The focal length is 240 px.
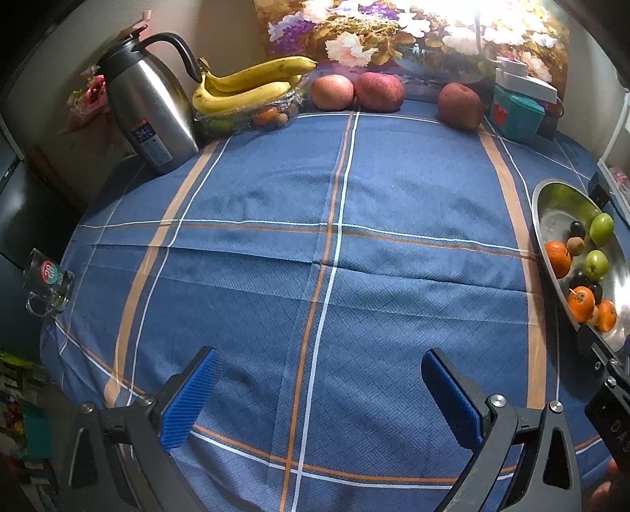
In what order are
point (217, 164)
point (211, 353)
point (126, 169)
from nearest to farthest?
1. point (211, 353)
2. point (217, 164)
3. point (126, 169)

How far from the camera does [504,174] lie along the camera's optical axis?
0.22m

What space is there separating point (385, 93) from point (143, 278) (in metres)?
0.42

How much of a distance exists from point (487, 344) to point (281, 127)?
38.7 cm

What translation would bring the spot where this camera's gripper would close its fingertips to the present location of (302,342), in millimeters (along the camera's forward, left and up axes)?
(57, 12, -17)

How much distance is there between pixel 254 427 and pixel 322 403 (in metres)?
0.06

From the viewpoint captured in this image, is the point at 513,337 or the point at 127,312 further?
the point at 127,312

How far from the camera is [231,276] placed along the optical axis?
0.22m

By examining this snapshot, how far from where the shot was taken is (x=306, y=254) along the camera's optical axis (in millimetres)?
220

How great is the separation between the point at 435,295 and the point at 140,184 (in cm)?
50.4

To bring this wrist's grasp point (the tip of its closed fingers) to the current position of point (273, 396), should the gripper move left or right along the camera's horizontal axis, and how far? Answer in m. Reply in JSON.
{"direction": "left", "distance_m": 0.036}

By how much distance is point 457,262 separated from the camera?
0.638ft

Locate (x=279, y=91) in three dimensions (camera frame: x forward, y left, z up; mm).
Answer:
(281, 59, 278)

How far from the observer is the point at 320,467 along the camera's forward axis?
0.469ft

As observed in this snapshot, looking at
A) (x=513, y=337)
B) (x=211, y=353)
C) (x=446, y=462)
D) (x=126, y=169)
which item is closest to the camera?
(x=211, y=353)

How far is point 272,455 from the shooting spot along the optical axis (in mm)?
151

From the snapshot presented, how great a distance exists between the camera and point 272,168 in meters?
0.28

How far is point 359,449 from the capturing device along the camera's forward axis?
14.6 centimetres

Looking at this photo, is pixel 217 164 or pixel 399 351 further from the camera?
pixel 217 164

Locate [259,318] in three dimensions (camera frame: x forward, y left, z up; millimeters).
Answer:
(202, 51, -35)

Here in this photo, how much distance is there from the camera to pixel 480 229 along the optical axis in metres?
0.20

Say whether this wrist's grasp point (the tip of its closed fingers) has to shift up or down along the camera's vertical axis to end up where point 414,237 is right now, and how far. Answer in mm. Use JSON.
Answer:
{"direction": "up", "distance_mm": 72}

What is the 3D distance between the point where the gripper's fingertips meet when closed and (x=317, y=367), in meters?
0.06

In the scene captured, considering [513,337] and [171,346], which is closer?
[513,337]

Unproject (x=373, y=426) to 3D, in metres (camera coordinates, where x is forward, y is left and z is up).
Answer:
(0.152, -0.041, -0.111)

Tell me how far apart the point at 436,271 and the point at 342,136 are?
22.3cm

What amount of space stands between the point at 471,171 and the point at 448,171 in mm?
36
